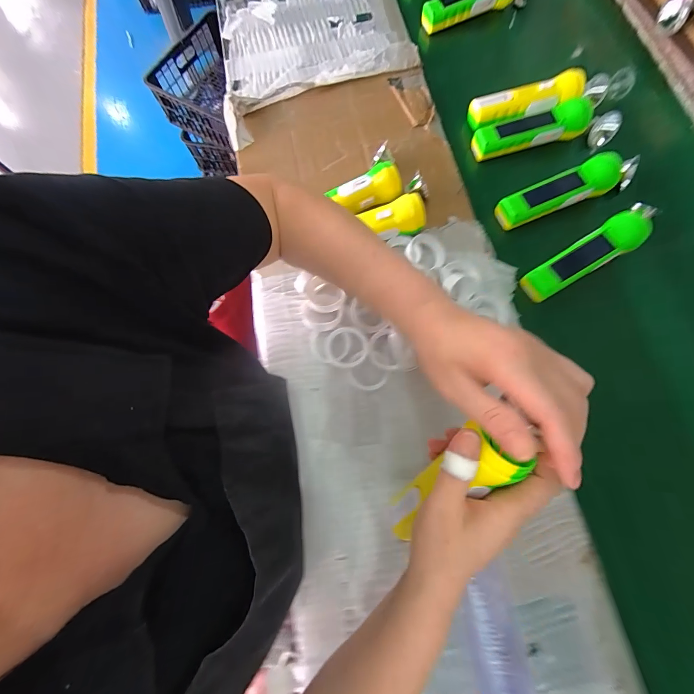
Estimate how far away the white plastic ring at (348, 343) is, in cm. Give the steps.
Endpoints: (324, 346), (369, 346)
Real span ≈ 5.7 cm
Span in the image = 369 − 324 = 45 px
Focal length ≈ 310 px
Distance = focal length × real span / span in the image = 310 × 5.7 / 45 = 39.3 cm
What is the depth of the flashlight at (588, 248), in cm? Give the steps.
Endpoints: (528, 297), (656, 211)
Real span ≈ 20.9 cm
Span in the image = √((656 − 528)² + (297 − 211)²) = 154 px
Distance = focal length × real span / span in the image = 310 × 20.9 / 154 = 42.1 cm
